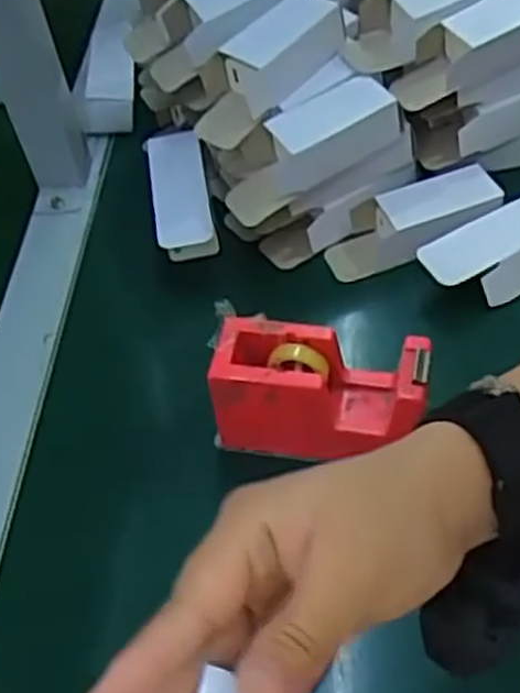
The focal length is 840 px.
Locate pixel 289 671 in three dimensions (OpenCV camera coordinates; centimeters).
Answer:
(0.8, 8.9, 22.4)

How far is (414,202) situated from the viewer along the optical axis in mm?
635

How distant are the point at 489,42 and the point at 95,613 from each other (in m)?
0.596

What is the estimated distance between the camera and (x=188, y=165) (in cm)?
68.2

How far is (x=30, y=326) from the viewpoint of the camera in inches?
30.22

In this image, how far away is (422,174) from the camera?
0.654 metres

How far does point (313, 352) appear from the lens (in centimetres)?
50.7

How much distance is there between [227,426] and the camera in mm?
534

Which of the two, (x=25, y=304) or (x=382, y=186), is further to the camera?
(x=25, y=304)

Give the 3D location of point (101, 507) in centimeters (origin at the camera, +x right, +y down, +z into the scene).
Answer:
(-14.5, 14.9, 77.4)

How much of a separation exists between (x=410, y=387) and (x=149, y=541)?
40.8cm

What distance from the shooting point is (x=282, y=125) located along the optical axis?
60.4 centimetres

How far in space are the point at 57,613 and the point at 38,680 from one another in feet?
0.209

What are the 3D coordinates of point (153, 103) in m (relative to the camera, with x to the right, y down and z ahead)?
(-0.091, -0.208, 0.748)

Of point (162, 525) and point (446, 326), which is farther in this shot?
point (162, 525)

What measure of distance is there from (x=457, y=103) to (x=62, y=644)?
0.588 m

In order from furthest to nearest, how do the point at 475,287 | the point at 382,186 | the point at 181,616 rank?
the point at 382,186 > the point at 475,287 > the point at 181,616

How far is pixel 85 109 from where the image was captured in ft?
2.504

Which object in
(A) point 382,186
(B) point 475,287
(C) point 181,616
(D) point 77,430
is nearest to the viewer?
(C) point 181,616

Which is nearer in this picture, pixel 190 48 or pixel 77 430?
pixel 190 48

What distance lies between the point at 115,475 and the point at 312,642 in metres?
0.554

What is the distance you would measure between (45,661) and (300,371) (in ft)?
1.483

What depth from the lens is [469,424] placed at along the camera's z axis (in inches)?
10.85
